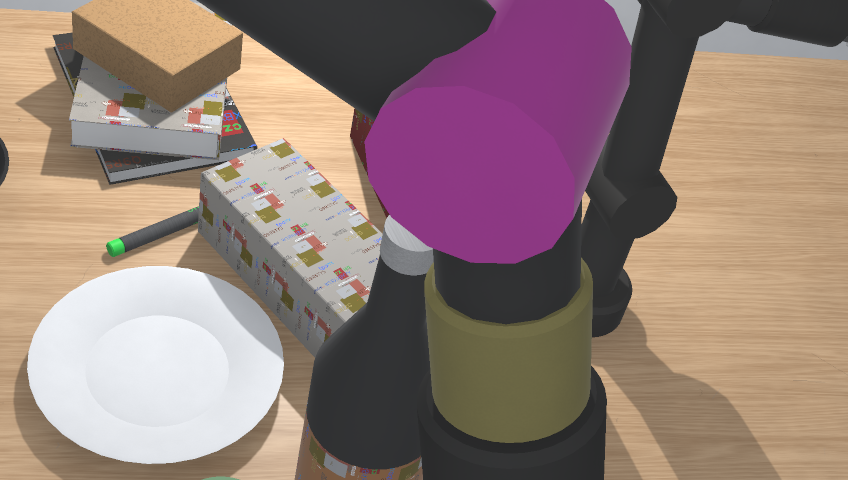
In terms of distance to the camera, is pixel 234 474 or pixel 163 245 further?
pixel 163 245

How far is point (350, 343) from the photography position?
660 mm

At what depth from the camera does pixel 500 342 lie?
43.9cm

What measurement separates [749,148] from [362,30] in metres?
0.872

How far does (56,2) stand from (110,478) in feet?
2.192

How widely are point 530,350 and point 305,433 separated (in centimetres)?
30.2

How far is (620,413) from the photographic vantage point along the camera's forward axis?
0.942 m

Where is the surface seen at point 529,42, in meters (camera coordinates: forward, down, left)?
(0.390, -0.061, -0.033)

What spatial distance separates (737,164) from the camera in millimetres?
1172

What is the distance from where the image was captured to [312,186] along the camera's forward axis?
0.963m

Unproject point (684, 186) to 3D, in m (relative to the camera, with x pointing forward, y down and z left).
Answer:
(1.138, -0.048, -0.236)

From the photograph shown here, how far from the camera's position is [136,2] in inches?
41.58

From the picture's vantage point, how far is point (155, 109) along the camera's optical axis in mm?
1028

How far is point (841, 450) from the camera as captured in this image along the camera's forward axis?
37.51 inches

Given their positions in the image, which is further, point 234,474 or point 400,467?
point 234,474

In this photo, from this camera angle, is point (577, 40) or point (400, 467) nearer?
point (577, 40)

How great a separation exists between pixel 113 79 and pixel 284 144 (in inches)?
6.61

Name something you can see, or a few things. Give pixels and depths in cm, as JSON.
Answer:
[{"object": "bottle", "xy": [372, 376], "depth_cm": 65.5}, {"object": "marker", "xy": [153, 232], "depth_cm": 97.7}]
